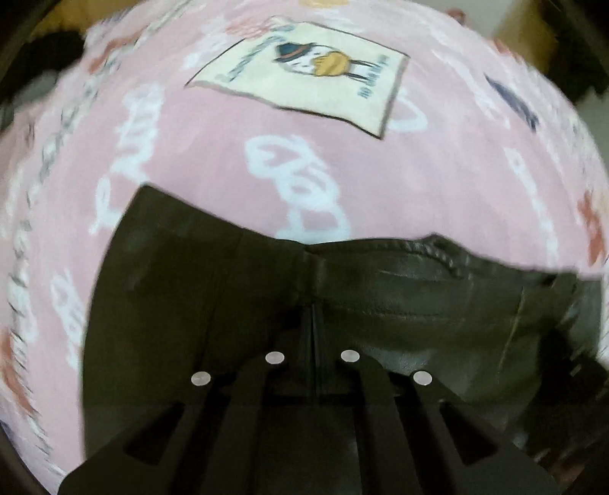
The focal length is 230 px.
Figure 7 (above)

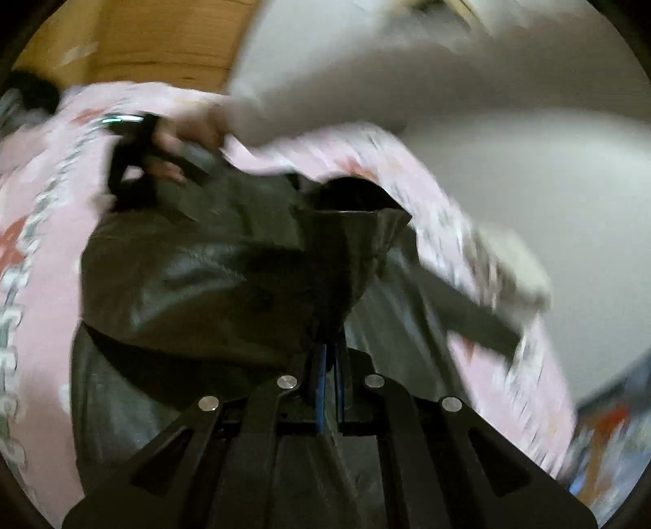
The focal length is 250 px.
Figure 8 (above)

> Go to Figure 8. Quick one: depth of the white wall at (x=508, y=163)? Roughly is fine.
55 inches
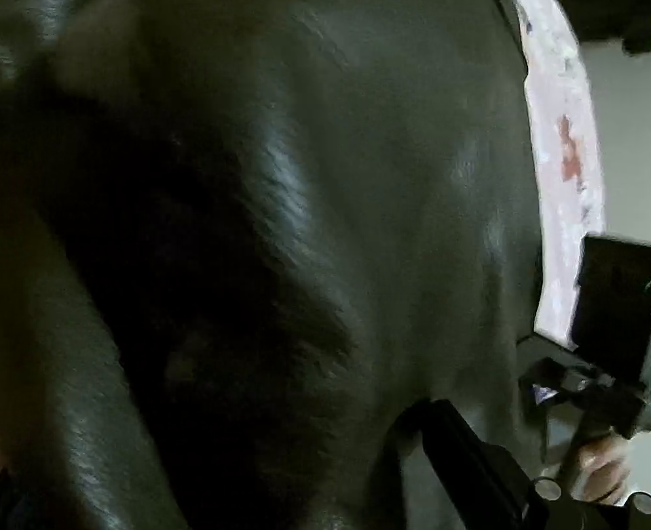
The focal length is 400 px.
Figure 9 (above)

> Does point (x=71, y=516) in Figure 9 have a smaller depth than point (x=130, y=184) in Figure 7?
Yep
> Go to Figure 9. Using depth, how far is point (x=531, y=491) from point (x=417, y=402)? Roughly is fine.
2 inches
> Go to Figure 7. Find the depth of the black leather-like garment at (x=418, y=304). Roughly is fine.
4 inches
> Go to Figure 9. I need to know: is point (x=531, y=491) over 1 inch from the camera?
Yep
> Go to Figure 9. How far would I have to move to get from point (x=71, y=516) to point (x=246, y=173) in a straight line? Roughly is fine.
3 inches
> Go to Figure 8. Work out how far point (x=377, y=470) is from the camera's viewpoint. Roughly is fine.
9 inches
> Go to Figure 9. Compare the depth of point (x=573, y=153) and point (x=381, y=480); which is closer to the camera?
Point (x=381, y=480)
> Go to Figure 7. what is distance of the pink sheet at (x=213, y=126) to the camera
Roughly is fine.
5 inches
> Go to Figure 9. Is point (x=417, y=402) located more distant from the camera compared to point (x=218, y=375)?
Yep
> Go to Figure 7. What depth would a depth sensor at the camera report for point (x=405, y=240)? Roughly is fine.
5 inches
